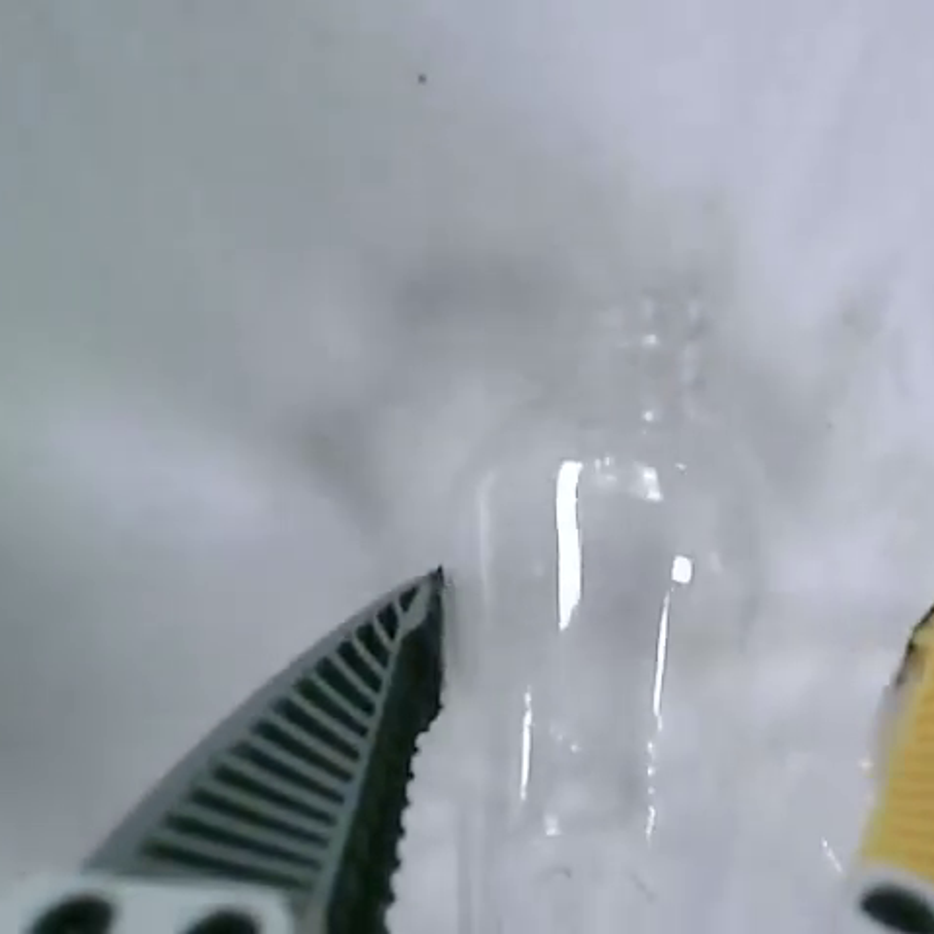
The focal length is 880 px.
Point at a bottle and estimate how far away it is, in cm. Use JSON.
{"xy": [604, 573], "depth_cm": 14.0}
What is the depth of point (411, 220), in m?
0.121
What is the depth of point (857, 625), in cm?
14.9
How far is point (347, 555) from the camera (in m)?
0.141
